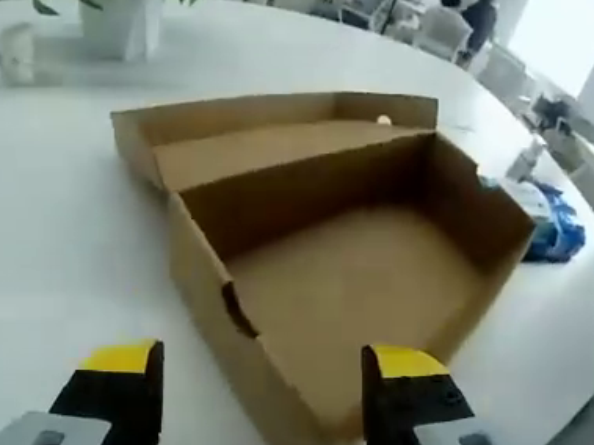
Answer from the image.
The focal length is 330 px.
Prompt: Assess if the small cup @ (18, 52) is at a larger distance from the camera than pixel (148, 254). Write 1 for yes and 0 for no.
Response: 1

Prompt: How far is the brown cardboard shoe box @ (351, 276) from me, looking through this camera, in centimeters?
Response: 28.0 centimeters

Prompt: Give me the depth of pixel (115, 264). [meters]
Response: 0.220 meters

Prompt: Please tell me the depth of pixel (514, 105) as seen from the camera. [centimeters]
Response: 292.7 centimeters

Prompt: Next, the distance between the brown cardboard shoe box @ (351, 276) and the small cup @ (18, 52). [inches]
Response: 19.9 inches

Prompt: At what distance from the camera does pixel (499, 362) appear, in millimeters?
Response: 265 millimeters

